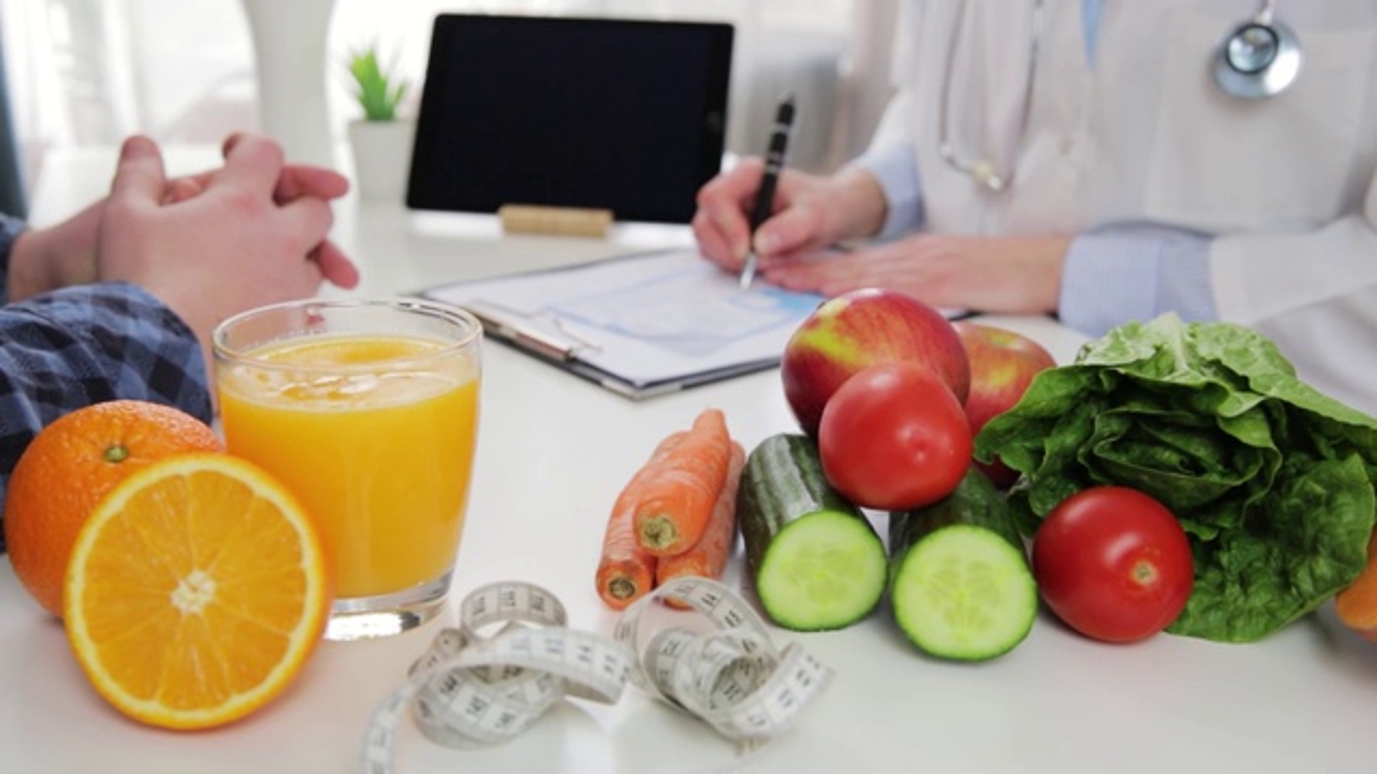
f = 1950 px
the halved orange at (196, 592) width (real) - 8.4 cm
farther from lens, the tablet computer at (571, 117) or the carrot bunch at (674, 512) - the tablet computer
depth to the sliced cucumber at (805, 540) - 67.3 cm
